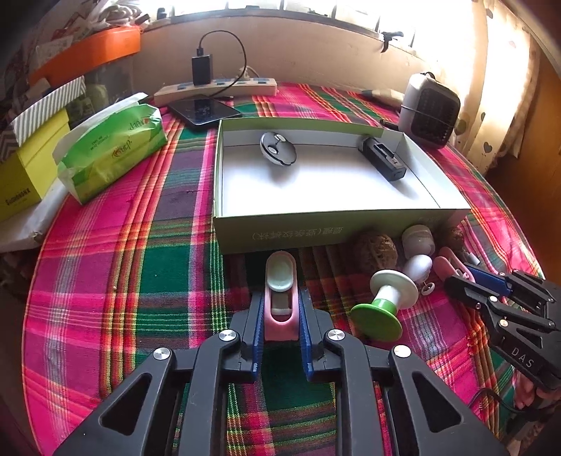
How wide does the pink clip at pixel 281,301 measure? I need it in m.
Around 0.018 m, I'd say.

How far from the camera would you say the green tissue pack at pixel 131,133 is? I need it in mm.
Its depth is about 174 mm.

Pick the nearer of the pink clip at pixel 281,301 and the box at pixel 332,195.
Looks like the pink clip.

